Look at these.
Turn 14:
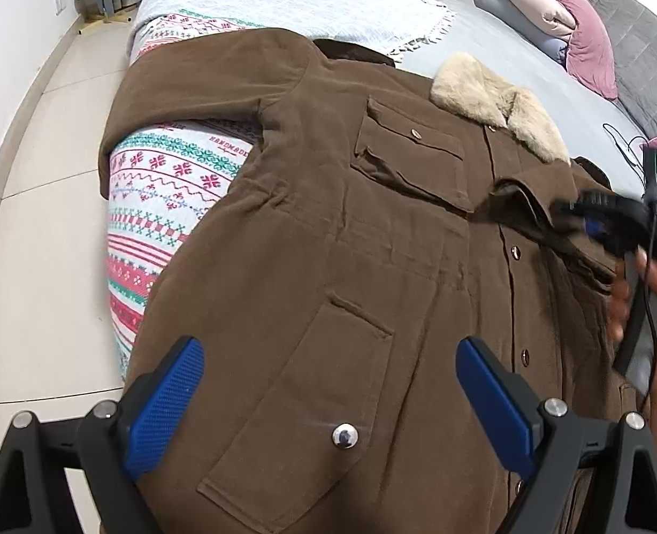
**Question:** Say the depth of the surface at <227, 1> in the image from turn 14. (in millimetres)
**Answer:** About 517 mm.

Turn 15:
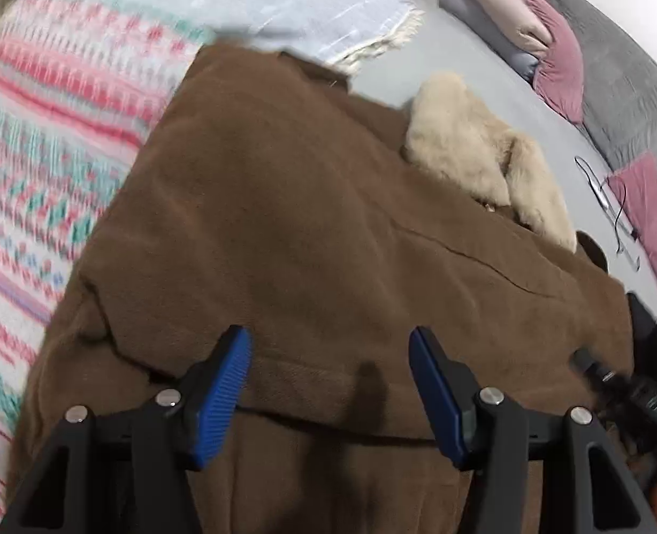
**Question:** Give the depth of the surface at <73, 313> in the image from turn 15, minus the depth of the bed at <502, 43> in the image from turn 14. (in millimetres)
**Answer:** -751 mm.

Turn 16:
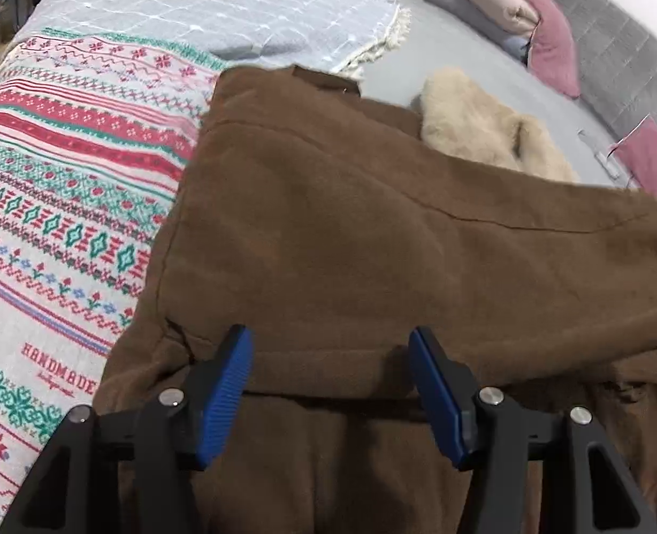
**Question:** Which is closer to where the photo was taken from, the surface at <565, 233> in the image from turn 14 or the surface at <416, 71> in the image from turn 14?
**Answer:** The surface at <565, 233> in the image from turn 14.

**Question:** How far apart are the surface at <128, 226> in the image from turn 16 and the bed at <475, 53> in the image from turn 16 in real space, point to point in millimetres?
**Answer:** About 990 mm.

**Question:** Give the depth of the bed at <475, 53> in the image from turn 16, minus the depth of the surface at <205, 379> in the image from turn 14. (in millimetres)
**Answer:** 578 mm.

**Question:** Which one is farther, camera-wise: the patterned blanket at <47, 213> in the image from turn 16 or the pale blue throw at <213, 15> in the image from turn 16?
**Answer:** The pale blue throw.

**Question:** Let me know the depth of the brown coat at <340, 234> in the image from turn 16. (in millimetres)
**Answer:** About 143 mm.

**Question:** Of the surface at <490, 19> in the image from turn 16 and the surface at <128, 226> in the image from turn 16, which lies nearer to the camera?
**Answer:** The surface at <128, 226> in the image from turn 16.

